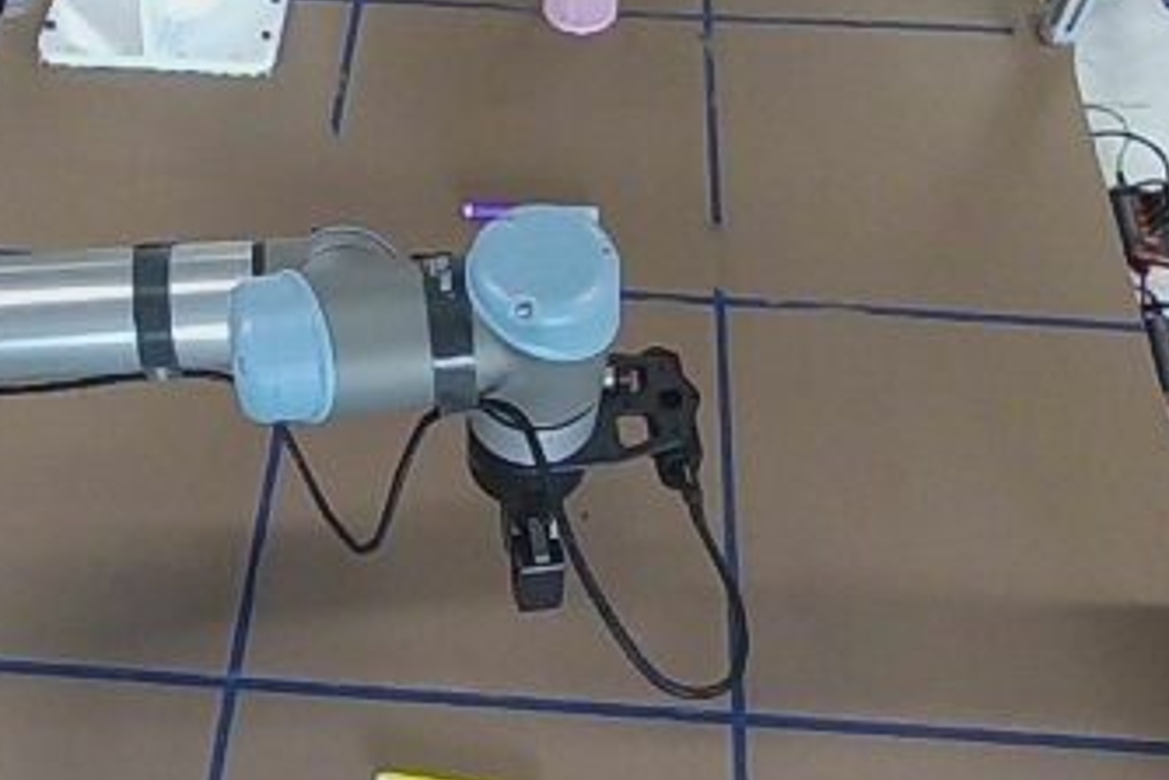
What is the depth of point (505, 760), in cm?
99.2
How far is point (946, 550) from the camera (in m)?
1.092
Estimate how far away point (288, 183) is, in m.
1.324
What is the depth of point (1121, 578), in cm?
107.6
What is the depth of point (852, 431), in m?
1.159
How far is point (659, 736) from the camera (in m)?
1.003
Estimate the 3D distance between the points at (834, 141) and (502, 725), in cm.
71.2
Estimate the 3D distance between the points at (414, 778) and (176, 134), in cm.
71.8
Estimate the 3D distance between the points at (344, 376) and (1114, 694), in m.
0.739
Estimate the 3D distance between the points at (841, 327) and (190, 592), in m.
0.643
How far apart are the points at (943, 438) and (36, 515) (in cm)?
79.8
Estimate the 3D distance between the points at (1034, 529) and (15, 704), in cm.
85.1
